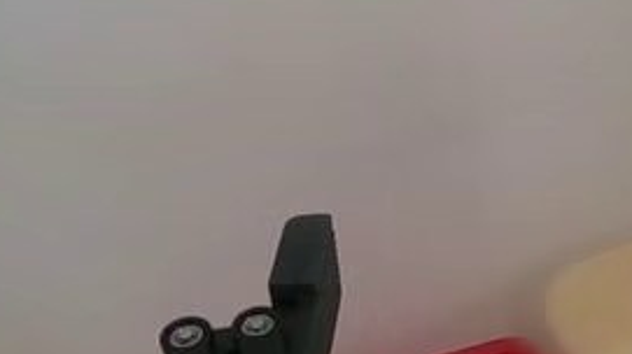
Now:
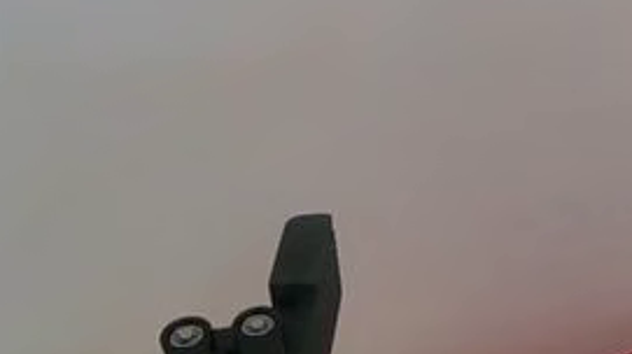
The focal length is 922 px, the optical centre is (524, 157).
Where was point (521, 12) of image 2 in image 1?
[150, 56]
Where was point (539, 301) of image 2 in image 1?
hidden
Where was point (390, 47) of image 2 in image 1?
out of view
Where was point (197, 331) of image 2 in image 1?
on the gripper
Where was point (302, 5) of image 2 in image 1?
out of view
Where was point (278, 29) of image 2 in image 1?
out of view
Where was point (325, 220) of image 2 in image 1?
on the gripper
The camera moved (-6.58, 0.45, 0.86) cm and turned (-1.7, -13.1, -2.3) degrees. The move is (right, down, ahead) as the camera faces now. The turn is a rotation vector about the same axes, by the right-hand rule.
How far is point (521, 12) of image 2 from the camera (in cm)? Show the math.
Match in image 1: (150, 56)
Lens distortion: small
Without the rotation = (150, 56) rotated by (1.7, 13.1, 2.3) degrees = (382, 25)
Shift in x = 382 − 521 = -139 px
Pixels from centre = 382 − 524 = -142 px
Depth = (focal length × move right − pixels from centre × move ahead) ÷ shift = (922 × (-6.58) − (-142) × 0.86) ÷ (-139) = (-6066.76 − (-122.12)) ÷ (-139) = -5944.64 ÷ (-139) = 42.8 cm
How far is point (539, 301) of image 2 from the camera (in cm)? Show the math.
Match in image 1: hidden, so can't triangulate
Depth ≈ 50.4 cm
